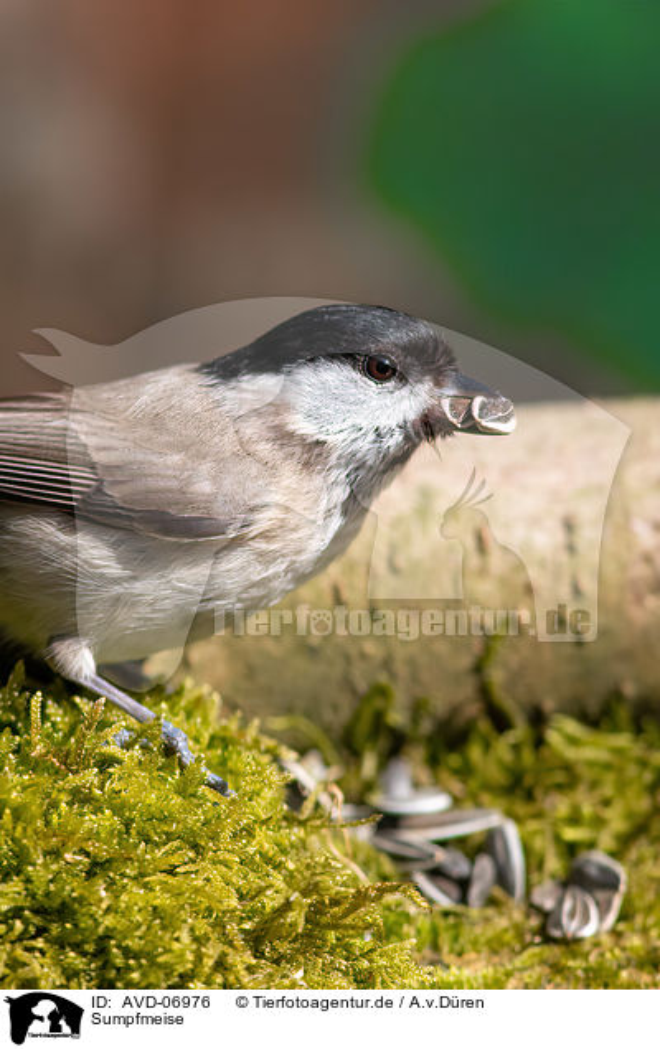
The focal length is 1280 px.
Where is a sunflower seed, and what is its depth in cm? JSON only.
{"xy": [451, 823], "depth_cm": 15.2}
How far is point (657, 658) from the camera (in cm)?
17.0
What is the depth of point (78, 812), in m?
0.11
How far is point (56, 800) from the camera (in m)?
0.11
